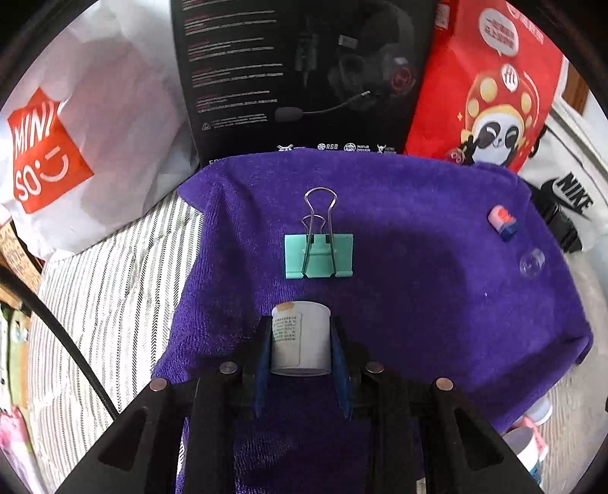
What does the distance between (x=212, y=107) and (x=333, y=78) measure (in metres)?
0.099

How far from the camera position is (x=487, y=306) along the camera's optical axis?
13.2 centimetres

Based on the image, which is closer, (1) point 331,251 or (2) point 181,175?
(1) point 331,251

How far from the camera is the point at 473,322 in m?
0.127

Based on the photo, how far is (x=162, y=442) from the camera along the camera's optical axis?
0.044m

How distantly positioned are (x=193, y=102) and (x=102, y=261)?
0.156 m

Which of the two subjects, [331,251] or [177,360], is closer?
[177,360]

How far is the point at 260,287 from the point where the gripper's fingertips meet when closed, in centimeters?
3.2

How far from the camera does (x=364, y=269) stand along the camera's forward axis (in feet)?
0.485

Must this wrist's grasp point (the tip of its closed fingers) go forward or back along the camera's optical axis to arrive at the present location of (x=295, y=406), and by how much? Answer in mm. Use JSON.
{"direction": "back", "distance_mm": 28}

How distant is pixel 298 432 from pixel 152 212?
207 mm

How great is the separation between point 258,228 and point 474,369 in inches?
6.90

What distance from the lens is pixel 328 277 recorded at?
143 millimetres

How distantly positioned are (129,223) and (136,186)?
0.152 ft

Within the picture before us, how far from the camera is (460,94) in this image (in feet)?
0.444

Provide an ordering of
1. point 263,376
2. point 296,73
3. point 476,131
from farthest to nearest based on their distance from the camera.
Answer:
point 476,131 → point 296,73 → point 263,376

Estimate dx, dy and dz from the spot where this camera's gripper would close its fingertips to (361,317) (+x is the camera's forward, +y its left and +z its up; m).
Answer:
(0.000, -0.036, 0.003)

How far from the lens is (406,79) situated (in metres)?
0.141

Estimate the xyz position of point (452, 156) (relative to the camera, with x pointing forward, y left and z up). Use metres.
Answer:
(0.193, -0.165, 0.116)

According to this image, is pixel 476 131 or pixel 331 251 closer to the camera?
pixel 331 251

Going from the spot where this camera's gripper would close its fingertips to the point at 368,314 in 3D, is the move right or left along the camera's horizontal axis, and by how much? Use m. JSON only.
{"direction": "right", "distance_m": 0.041}

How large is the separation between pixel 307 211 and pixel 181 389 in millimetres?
140

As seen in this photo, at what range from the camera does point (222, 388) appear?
66 mm

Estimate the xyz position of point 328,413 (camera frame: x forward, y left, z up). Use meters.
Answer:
(0.101, -0.015, -0.076)

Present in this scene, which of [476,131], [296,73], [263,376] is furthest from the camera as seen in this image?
[476,131]

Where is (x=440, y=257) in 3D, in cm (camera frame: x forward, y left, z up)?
(15.4, -10.7, 0.5)

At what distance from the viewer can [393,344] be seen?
12.2cm
